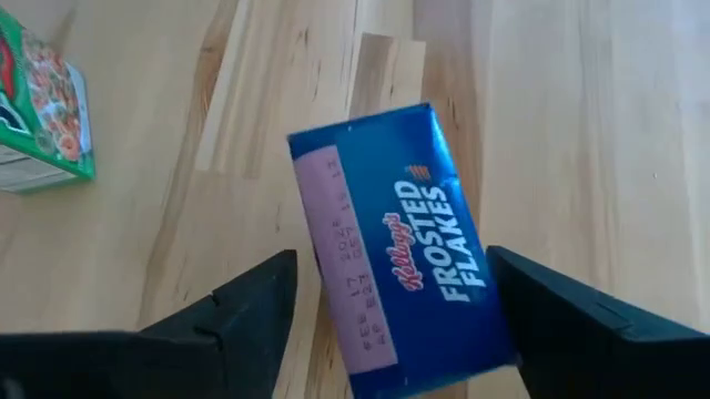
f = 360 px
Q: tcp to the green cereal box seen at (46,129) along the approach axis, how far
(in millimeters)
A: roughly 86 millimetres
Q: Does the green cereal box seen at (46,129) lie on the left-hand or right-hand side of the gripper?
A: left
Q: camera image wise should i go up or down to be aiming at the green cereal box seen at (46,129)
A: up
